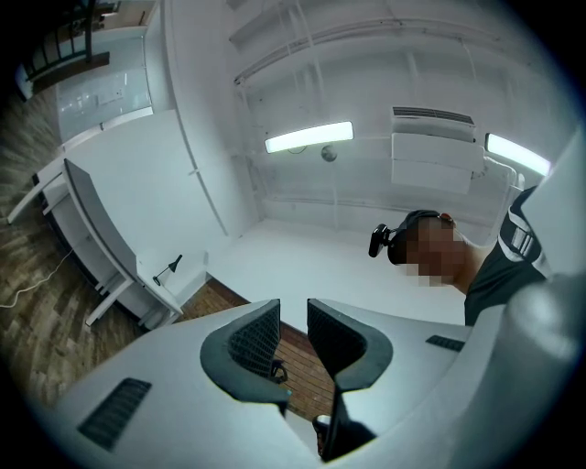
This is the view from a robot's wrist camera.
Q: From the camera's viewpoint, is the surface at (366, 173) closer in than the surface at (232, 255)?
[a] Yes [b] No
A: [a] Yes
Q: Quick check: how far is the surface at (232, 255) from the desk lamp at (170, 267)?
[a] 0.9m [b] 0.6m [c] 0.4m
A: [a] 0.9m
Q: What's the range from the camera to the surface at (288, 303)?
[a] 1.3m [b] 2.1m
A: [a] 1.3m
